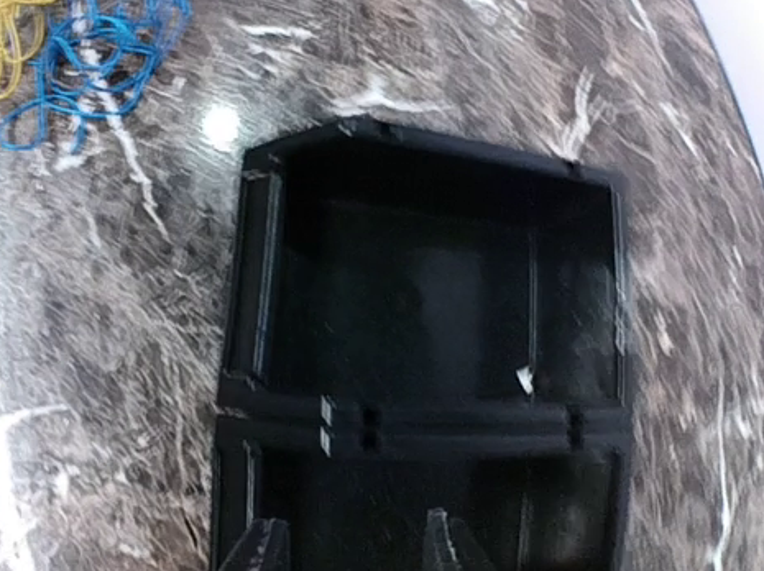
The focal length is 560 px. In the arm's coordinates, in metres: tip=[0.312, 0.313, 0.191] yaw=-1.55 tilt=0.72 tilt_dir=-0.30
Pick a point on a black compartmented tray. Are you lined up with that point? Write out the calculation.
Black compartmented tray: at (419, 268)
Going straight down, the gripper lands at: (273, 458)
Error right in the image ≈ 0.081 m
Error up in the image ≈ 0.090 m
Image right, in the arm's axes = (cos(yaw), sin(yaw)) = (cos(-1.55), sin(-1.55)) = (0.021, -1.000)
Image up, in the arm's axes = (-sin(yaw), cos(yaw)) = (1.000, 0.021)
Move = error right · image right + error up · image up = 0.081 · (0.021, -1.000) + 0.090 · (1.000, 0.021) = (0.092, -0.079) m
Target = tip + move = (0.312, 0.313) + (0.092, -0.079) = (0.404, 0.234) m
Distance to move = √(0.092² + (-0.079)²) = 0.121 m
Lined up (within 0.02 m)? 0.121 ≥ 0.02, so no
